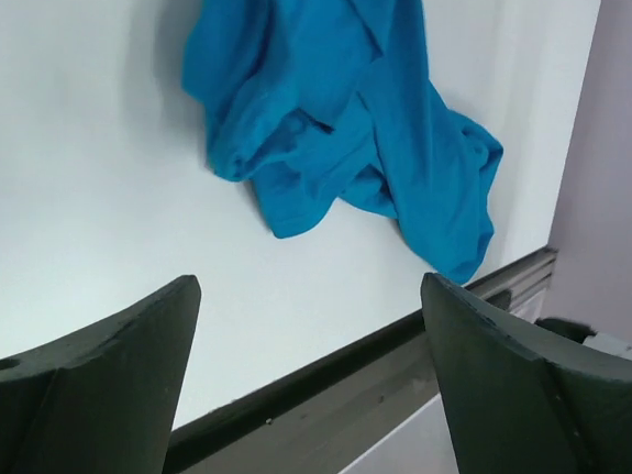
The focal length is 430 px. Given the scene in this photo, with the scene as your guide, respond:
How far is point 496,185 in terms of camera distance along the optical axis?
562mm

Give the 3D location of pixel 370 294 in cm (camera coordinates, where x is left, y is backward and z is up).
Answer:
(-5.5, -42.8, -5.7)

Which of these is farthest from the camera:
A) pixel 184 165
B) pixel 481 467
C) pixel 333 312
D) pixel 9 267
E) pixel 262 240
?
pixel 333 312

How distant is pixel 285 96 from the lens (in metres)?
0.210

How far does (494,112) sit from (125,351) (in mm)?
520

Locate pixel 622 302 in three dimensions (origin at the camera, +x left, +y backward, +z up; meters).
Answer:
(-0.544, -0.755, -0.117)

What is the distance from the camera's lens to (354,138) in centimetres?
31.3

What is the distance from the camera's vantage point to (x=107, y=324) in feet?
0.319

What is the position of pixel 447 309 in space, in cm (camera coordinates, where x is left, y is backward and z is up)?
(-3.8, -12.3, -2.1)

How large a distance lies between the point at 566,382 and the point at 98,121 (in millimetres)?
227

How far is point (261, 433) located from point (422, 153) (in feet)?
0.913

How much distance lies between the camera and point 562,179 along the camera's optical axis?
78.3cm

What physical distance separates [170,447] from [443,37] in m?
0.418

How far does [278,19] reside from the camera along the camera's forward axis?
0.224m

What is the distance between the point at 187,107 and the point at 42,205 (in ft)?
0.306

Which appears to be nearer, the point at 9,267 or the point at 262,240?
the point at 9,267

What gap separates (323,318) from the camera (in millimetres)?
386

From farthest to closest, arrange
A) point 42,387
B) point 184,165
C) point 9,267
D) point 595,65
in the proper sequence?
point 595,65 > point 184,165 > point 9,267 > point 42,387

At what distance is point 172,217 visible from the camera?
0.258m

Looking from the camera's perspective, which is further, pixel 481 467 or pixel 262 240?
pixel 262 240

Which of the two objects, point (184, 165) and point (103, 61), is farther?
point (184, 165)

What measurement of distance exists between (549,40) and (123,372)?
2.158 feet

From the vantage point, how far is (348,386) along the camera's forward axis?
43.7 centimetres
